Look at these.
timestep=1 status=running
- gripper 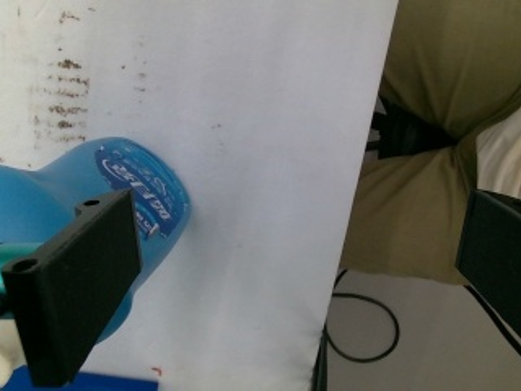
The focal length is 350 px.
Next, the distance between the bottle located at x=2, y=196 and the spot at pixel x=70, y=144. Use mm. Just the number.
177
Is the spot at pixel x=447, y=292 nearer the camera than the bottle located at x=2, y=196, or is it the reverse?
bottle located at x=2, y=196
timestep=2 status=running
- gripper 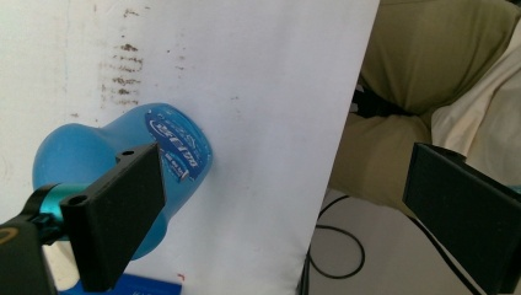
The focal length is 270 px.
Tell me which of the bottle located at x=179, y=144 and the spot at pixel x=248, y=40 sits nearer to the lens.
bottle located at x=179, y=144
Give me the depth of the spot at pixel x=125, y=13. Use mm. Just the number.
263
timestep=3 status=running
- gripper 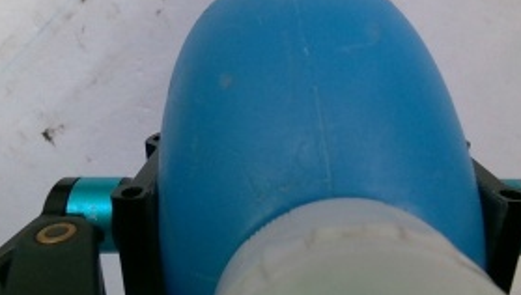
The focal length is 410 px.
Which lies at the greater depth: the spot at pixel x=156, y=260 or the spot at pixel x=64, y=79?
spot at pixel x=64, y=79
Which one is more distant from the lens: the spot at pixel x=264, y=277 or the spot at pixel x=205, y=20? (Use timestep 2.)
spot at pixel x=264, y=277
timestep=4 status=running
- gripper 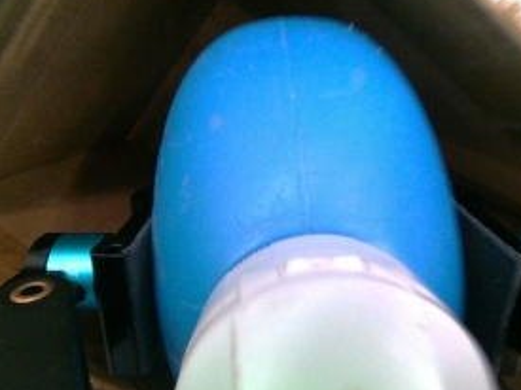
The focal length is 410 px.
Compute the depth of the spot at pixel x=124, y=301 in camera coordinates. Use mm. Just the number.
76
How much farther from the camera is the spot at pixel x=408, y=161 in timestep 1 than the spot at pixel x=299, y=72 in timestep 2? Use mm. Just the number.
192
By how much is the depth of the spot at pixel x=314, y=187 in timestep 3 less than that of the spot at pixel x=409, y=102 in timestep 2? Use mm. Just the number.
363
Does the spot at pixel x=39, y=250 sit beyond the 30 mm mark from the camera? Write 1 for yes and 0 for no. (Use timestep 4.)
1
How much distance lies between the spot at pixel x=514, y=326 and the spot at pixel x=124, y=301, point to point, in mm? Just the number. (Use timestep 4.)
72
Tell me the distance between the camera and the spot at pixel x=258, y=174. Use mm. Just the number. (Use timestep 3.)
82
